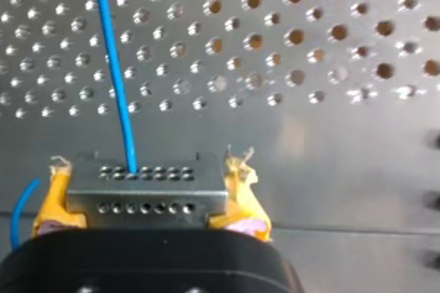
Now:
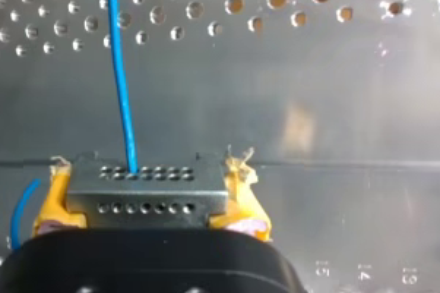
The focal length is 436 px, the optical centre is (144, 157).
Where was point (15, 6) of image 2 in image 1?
[16, 74]
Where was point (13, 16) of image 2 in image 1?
[14, 83]
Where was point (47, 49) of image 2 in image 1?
[46, 113]
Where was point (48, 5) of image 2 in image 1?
[48, 74]
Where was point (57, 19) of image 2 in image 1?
[56, 87]
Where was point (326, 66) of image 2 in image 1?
[301, 142]
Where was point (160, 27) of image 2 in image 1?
[151, 98]
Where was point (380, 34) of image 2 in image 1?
[348, 116]
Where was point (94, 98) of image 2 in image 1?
hidden
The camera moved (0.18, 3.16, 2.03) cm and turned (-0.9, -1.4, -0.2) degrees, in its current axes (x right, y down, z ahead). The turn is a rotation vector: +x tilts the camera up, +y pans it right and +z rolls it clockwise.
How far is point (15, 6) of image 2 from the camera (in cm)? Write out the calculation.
In image 1: (16, 74)
Lens distortion: small
Without the rotation = (16, 74) rotated by (0.9, 1.4, 0.2) degrees = (27, 67)
Shift in y = 67 - 6 = 61 px
Pixels from centre = 67 - 157 = -90 px
Depth = (focal length × move down - pixels from centre × move ahead) / shift = (436 × 3.16 - (-90) × 2.03) / 61 = (1377.76 - (-182.7)) / 61 = 1560.46 / 61 = 25.6 cm
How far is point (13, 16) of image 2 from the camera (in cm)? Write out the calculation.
In image 1: (14, 83)
Lens distortion: small
Without the rotation = (14, 83) rotated by (0.9, 1.4, 0.2) degrees = (25, 76)
Shift in y = 76 - 16 = 60 px
Pixels from centre = 76 - 157 = -81 px
Depth = (focal length × move down - pixels from centre × move ahead) / shift = (436 × 3.16 - (-81) × 2.03) / 60 = (1377.76 - (-164.43)) / 60 = 1542.19 / 60 = 25.7 cm
